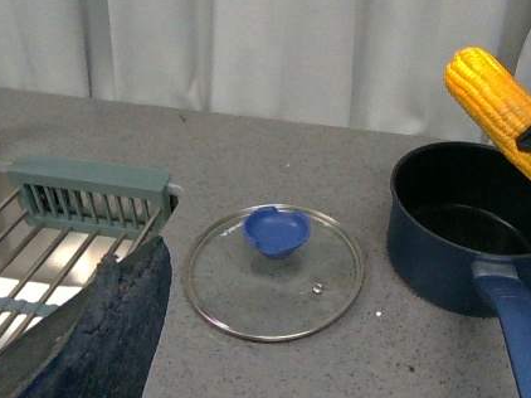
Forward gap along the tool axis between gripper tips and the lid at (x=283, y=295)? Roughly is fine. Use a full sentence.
The fingertips would draw level with the lid at (x=283, y=295) after a forward move of 25 centimetres.

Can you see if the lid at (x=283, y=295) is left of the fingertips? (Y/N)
Y

